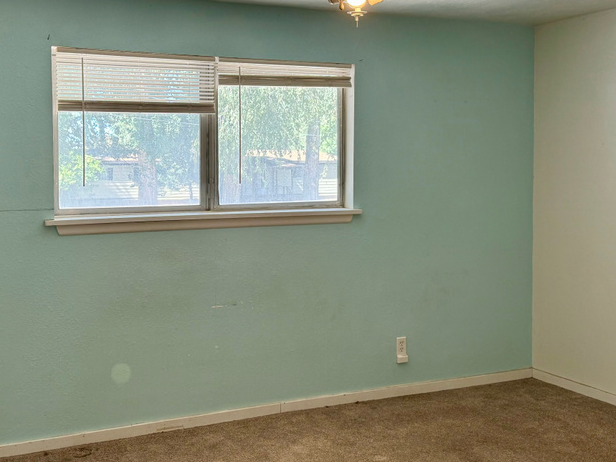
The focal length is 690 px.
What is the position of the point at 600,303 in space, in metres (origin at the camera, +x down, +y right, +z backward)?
(0.42, 1.71, -4.28)

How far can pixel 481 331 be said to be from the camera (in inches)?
179

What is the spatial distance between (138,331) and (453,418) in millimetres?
1790

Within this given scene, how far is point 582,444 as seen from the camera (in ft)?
11.9

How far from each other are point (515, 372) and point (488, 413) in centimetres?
73

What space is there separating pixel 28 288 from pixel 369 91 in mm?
2201

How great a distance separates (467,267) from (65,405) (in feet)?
8.32

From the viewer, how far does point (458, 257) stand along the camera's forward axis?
4441mm

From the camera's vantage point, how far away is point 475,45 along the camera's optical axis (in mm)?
4354

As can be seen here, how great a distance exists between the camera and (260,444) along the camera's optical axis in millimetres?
3521

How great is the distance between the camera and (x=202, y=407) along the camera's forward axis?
375 cm

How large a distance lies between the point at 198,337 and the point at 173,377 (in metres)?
0.24

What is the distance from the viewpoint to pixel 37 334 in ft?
10.8

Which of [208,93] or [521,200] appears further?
[521,200]

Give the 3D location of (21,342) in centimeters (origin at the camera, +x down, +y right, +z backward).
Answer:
(54, -139, -326)

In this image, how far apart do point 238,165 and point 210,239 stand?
1.47 ft

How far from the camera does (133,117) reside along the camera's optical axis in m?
3.48

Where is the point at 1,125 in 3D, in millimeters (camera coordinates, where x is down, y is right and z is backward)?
(-500, -1461, -3132)

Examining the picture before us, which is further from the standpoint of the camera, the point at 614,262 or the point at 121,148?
the point at 614,262

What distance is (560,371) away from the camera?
459 centimetres
